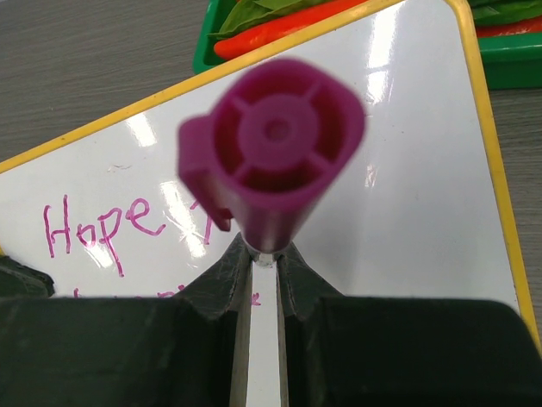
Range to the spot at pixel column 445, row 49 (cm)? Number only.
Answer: 14.4
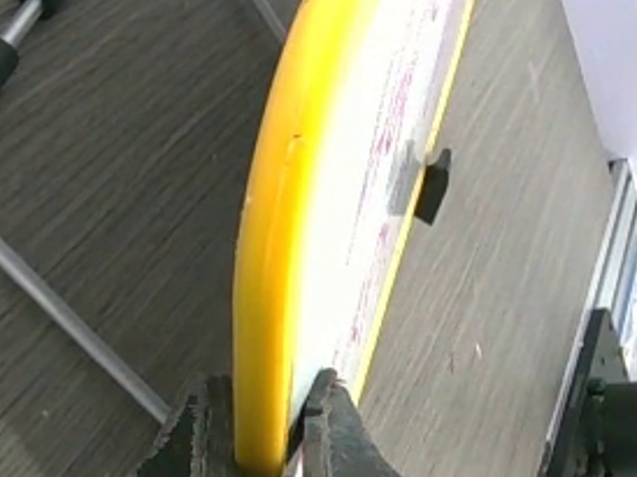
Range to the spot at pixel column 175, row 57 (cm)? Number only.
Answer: 28.3
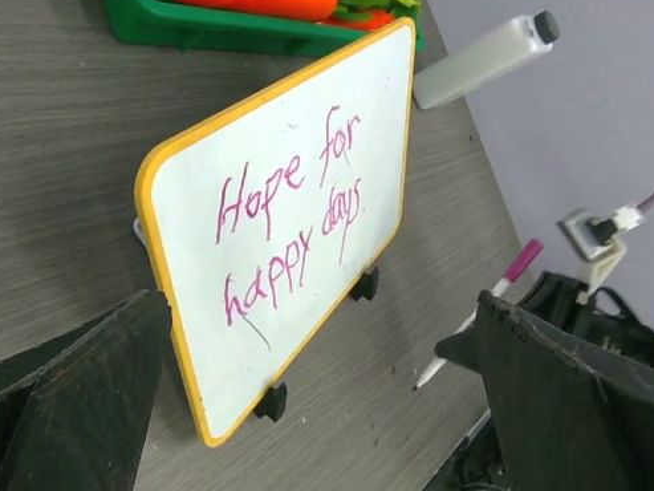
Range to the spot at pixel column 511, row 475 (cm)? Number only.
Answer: 12.0
